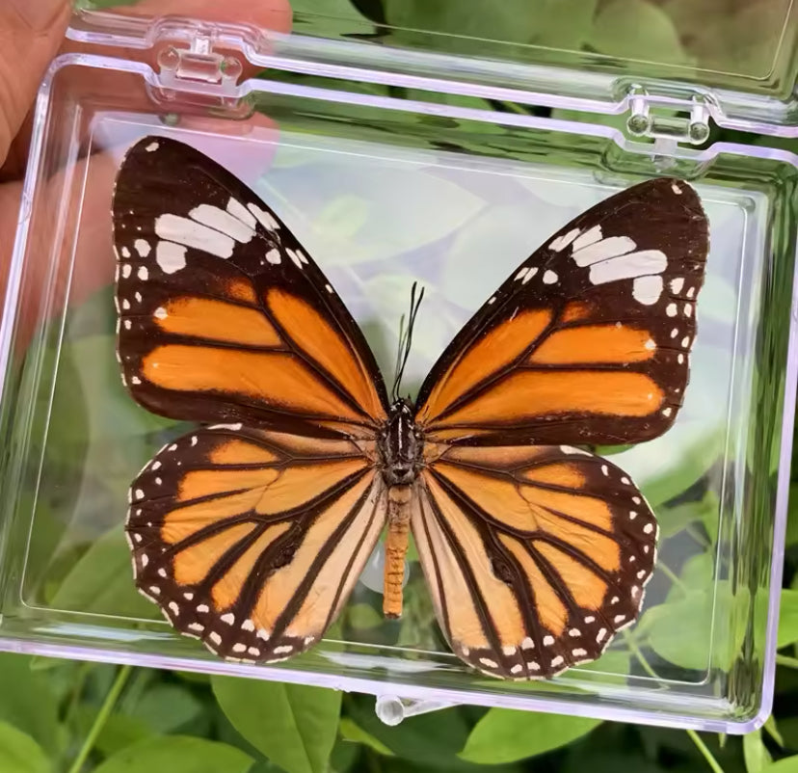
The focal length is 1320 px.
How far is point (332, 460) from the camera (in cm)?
18.3
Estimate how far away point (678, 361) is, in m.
0.176
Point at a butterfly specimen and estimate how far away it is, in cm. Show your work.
Position in the image: (397, 460)
Endpoints: (127, 387), (662, 431)
Size in the image = √((662 − 127)² + (431 − 387)²) = 537 px
True size ≈ 7.3 cm
Distance = focal length × true size / size in the image = 1320 × 7.3 / 537 = 17.9 cm
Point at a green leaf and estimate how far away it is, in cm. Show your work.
Position in the image: (521, 734)
Endpoints: (465, 744), (599, 722)
Size in the image = √((599 − 465)² + (744 − 722)²) = 136 px
True size ≈ 2.0 cm
Distance = focal length × true size / size in the image = 1320 × 2.0 / 136 = 19.4 cm
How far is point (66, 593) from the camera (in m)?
0.198
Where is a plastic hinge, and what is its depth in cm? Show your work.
Position in the image: (199, 66)
Endpoints: (158, 62), (242, 71)
Size in the image = √((242 − 158)² + (71 − 62)²) = 84 px
True size ≈ 1.3 cm
Distance = focal length × true size / size in the image = 1320 × 1.3 / 84 = 20.4 cm
